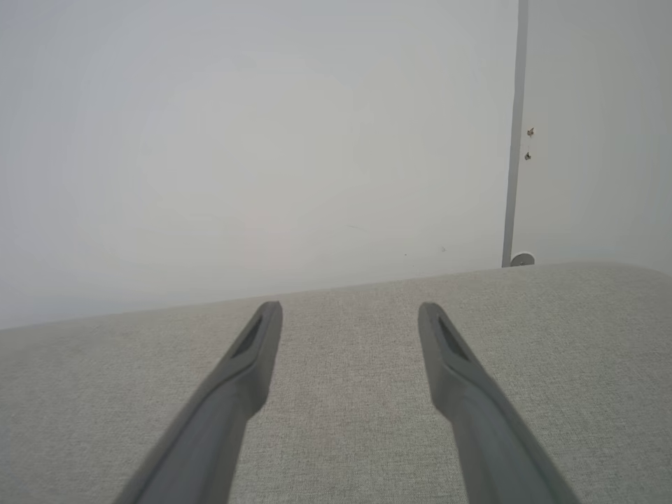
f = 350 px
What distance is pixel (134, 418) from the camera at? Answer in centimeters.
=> 28.5 cm or so.
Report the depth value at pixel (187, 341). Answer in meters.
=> 0.376 m or so.
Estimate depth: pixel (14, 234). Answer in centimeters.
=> Pixel (14, 234) sits about 57.4 cm away.
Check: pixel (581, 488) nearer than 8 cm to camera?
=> nope
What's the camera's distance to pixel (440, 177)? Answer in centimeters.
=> 53.7 cm, roughly.
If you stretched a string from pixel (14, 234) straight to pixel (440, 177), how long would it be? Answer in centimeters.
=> ~70.8 cm
